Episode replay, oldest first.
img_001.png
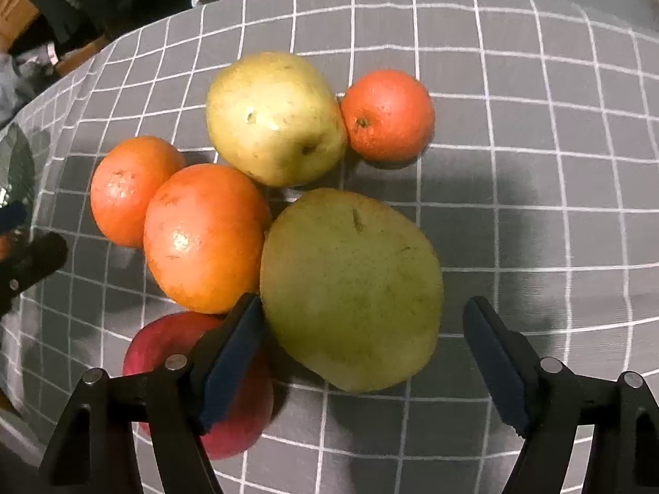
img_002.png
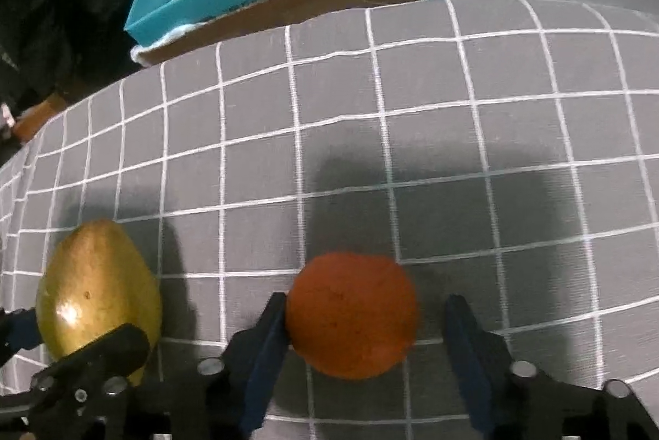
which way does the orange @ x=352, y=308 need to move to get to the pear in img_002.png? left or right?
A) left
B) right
A)
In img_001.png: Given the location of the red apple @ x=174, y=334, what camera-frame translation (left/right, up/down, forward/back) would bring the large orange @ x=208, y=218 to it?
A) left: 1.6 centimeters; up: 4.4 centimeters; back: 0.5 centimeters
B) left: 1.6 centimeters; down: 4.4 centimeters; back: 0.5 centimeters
B)
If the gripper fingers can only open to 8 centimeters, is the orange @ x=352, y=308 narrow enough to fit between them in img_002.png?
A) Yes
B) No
A)
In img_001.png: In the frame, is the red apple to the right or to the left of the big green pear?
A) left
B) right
A)
